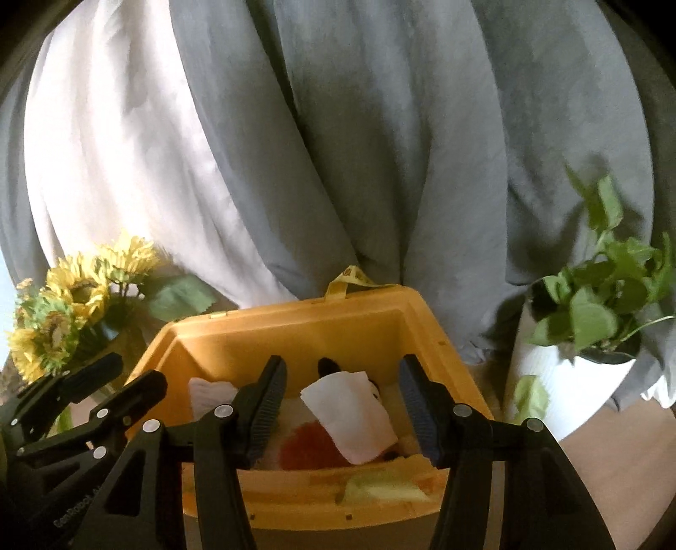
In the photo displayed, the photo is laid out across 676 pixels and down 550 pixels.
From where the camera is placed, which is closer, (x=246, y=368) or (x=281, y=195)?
(x=281, y=195)

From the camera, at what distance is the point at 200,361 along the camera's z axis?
0.275 metres

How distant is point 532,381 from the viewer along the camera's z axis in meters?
0.150

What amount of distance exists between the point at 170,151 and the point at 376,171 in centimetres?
25.4

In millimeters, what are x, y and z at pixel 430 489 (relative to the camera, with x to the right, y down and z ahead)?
(42, 94, 91)

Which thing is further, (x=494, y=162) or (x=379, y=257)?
(x=379, y=257)

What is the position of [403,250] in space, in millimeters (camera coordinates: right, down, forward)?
(68, -45, 282)

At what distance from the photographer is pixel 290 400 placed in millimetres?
304

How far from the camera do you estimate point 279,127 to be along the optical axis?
0.192 m

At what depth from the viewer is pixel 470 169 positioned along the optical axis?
17.7 cm

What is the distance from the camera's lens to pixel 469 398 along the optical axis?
13.7 centimetres

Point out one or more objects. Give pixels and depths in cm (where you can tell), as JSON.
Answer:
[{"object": "yellow tag", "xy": [349, 278], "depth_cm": 25.0}, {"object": "red plush", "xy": [311, 449], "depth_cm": 20.6}, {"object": "yellow plastic bin", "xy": [296, 334], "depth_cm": 26.6}, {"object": "white pot", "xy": [574, 389]}, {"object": "white cloth", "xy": [353, 413], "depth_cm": 17.6}]

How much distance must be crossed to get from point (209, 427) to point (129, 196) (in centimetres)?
33.9

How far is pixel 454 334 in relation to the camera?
30.3cm

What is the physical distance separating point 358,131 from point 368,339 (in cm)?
21.0

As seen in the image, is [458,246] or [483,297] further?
[483,297]

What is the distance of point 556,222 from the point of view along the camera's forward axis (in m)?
0.220

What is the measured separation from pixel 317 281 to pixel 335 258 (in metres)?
0.037
